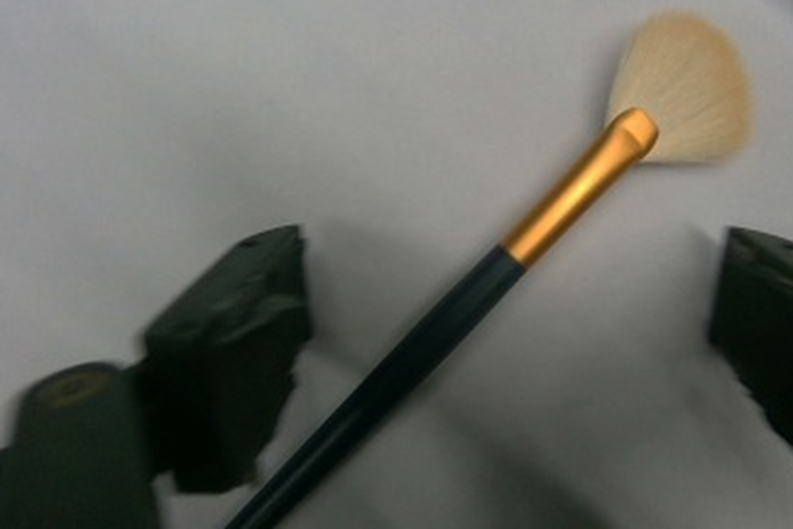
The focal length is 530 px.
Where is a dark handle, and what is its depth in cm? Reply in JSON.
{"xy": [446, 324], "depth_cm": 9.7}
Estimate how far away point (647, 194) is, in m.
0.103
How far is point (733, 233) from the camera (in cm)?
8.7
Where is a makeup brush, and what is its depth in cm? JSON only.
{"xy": [679, 106], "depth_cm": 10.2}
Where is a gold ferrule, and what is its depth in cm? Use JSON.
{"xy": [622, 143], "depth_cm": 9.7}
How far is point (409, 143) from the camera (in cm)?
10.4
